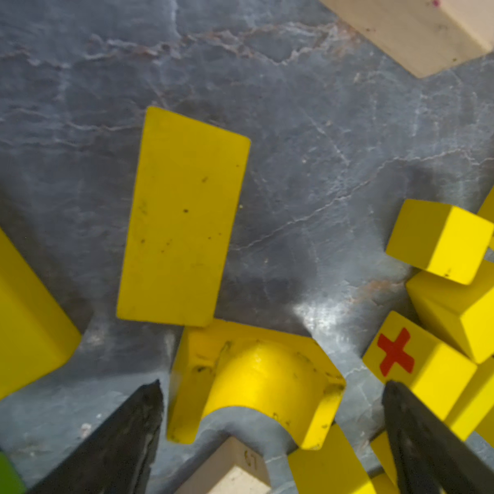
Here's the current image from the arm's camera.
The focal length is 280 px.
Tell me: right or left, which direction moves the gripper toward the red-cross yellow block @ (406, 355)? Right.
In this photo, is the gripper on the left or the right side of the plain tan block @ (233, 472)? Right.
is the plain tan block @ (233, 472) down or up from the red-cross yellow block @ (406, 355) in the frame Down.
